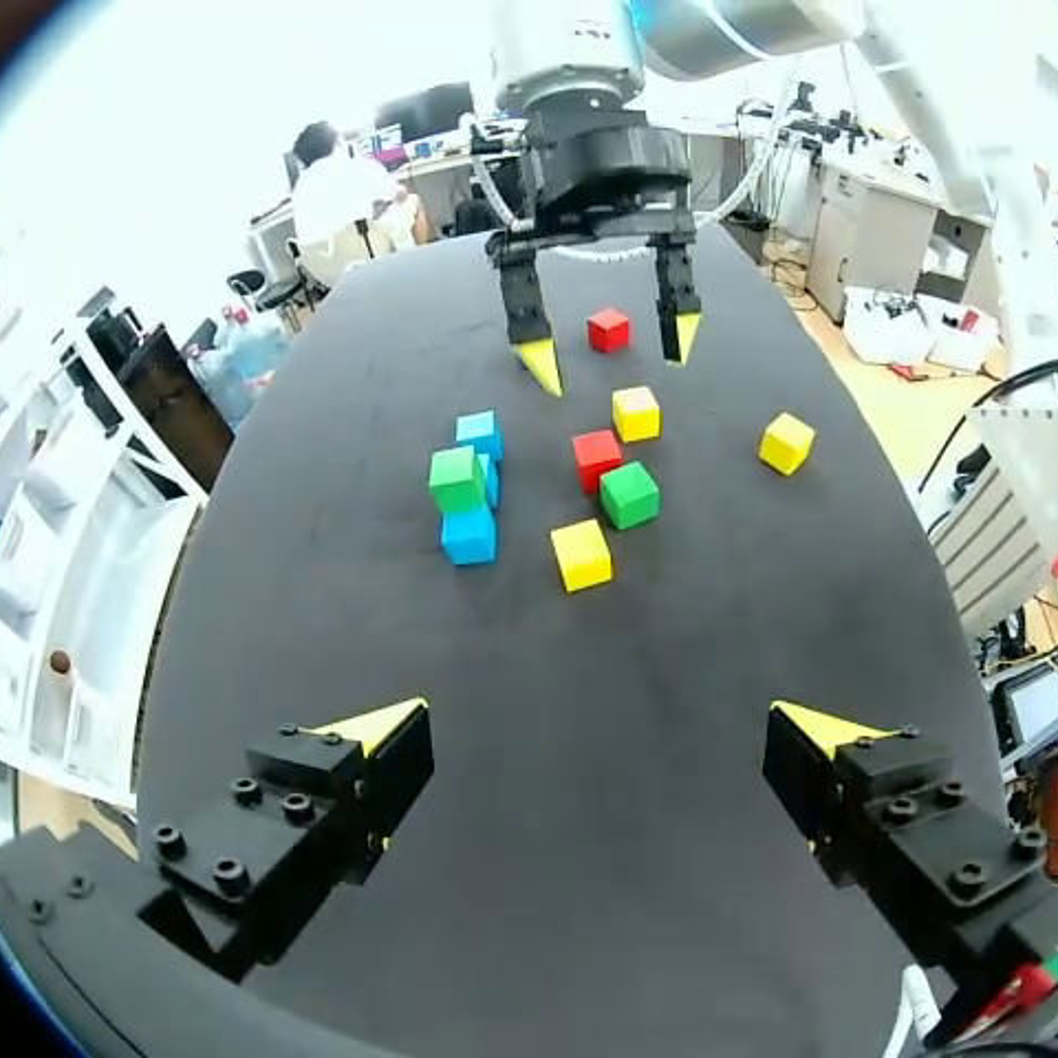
Width across the green cube located at (627, 490), please. Answer: The green cube located at (627, 490): about 3.7 cm.
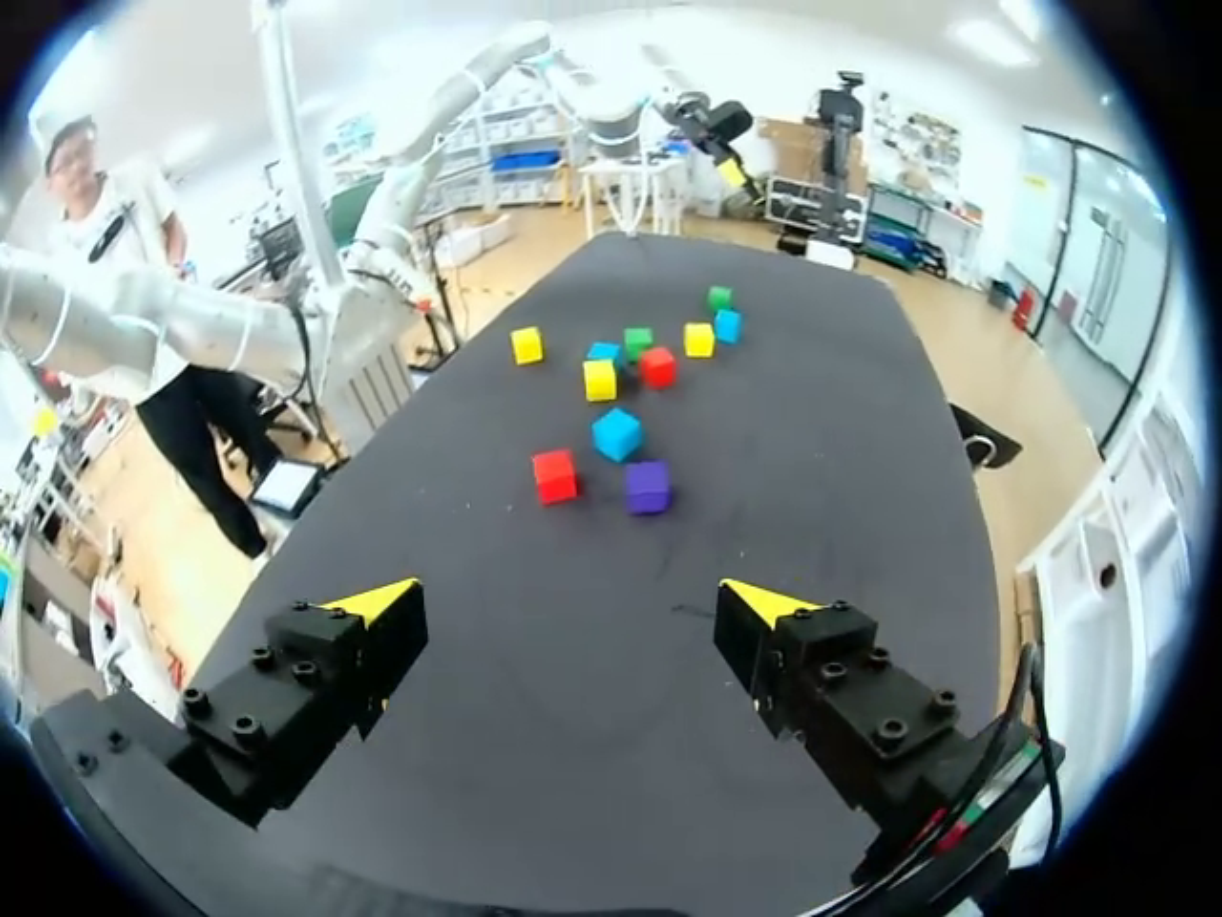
Width across the blue cube located at (617, 430), please. Answer: The blue cube located at (617, 430): about 4.2 cm.
